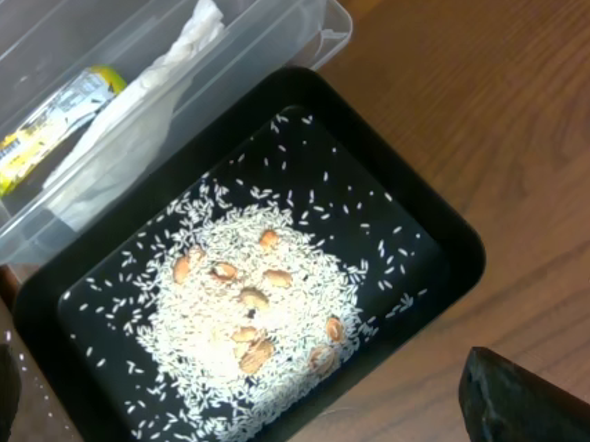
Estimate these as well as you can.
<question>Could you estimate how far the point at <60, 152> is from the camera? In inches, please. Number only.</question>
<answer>12.8</answer>
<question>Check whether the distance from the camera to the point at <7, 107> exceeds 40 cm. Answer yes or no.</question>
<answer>No.</answer>
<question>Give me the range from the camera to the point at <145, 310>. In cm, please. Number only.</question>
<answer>31.7</answer>
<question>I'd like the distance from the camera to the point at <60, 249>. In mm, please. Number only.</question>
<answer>309</answer>
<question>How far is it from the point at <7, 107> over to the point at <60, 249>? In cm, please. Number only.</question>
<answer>12.1</answer>
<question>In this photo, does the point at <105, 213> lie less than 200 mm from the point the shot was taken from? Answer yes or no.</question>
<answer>No.</answer>
